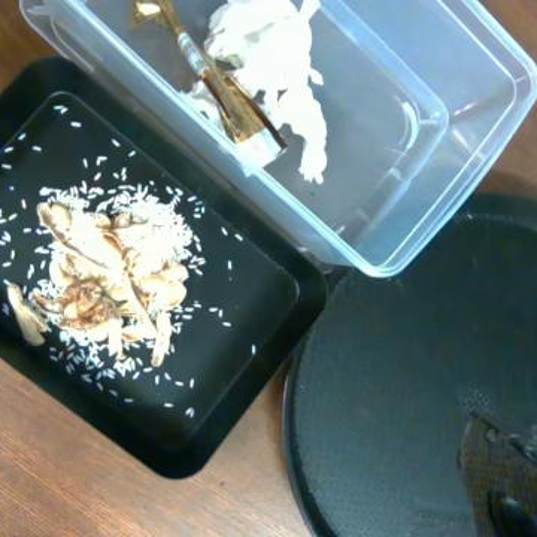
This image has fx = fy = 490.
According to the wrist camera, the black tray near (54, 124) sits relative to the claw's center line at 11 millimeters up.
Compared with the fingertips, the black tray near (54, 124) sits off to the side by 133 millimeters to the left.
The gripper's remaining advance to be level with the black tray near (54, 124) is 305 millimeters.
